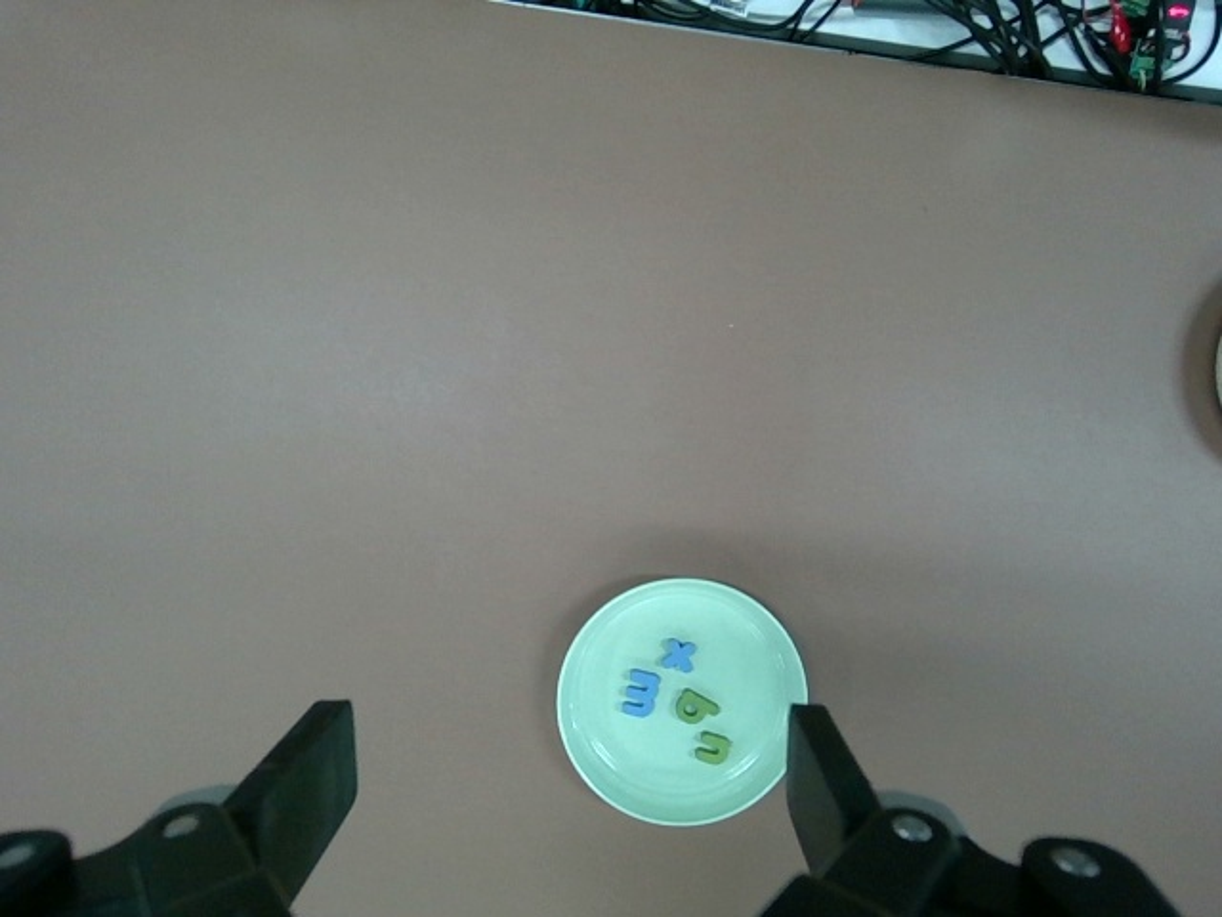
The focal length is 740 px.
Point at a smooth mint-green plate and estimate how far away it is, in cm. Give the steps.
Position in the image: (673, 763)
Endpoints: (642, 817), (714, 584)
Size in pixels = √((714 − 642)² + (817 − 584)²) = 244 px
Actual size ≈ 19.9 cm
Depth = focal length × actual size / size in pixels = 740 × 19.9 / 244 = 60.4 cm
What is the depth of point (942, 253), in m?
0.610
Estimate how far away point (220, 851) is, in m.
0.099
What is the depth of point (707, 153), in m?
0.606
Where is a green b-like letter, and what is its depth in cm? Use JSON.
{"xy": [694, 705], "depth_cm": 60.4}
